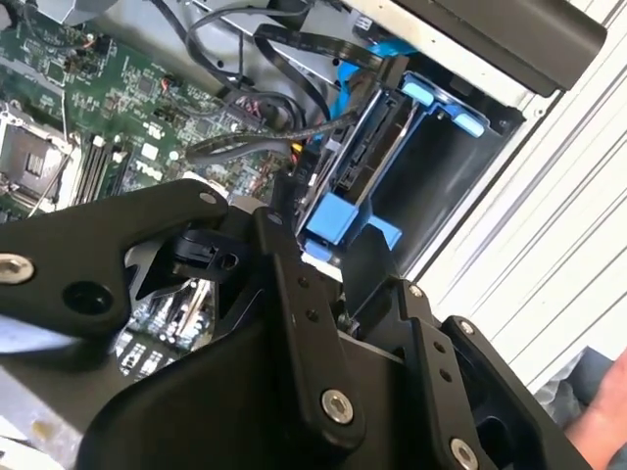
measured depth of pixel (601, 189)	35.4 centimetres
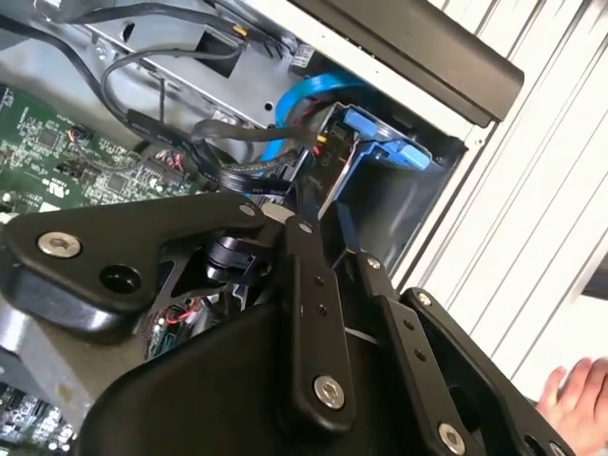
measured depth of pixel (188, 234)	9.1 centimetres
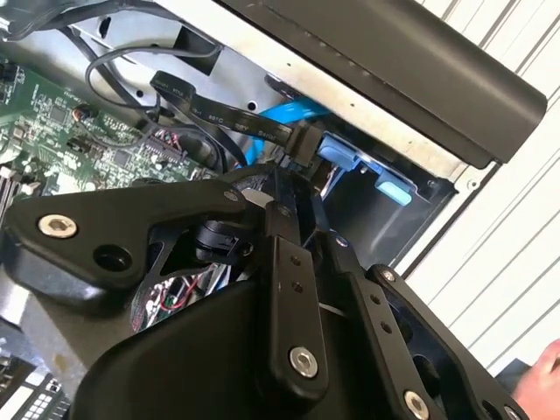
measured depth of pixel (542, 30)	26.1 centimetres
